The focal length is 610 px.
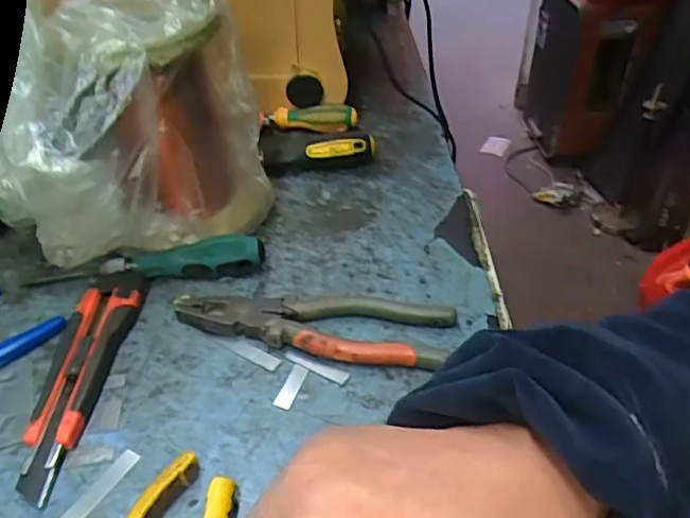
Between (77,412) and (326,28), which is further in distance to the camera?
(326,28)

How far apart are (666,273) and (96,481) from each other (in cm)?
122.2

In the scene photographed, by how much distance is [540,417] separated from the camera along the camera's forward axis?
213mm

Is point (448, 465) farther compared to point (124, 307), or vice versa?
point (124, 307)

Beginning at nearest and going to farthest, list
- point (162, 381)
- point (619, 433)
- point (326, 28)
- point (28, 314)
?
point (619, 433), point (162, 381), point (28, 314), point (326, 28)

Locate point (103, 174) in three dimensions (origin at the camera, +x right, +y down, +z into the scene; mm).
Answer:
(-150, -52, 380)

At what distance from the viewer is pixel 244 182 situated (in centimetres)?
50.1

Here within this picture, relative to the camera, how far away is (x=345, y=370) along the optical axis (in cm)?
41.1

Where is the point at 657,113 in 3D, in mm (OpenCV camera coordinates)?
(890, -415, 1746)

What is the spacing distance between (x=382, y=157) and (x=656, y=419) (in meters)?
0.431

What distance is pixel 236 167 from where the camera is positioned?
497 millimetres

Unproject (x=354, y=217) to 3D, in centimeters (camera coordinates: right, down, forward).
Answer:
(0.9, -3.7, 54.7)

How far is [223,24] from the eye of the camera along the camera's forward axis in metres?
0.449

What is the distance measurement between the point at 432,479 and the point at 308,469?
0.042 metres

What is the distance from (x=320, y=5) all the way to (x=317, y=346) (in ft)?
1.107

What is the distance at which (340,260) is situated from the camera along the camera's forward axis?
0.502 meters

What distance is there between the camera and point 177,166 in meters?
0.460

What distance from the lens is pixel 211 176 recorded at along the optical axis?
481 mm

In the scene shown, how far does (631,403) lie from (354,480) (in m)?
0.111

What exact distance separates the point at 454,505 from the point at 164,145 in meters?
0.347

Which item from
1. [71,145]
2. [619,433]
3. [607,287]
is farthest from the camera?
[607,287]

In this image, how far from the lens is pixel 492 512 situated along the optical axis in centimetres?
19.5

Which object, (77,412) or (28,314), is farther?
(28,314)
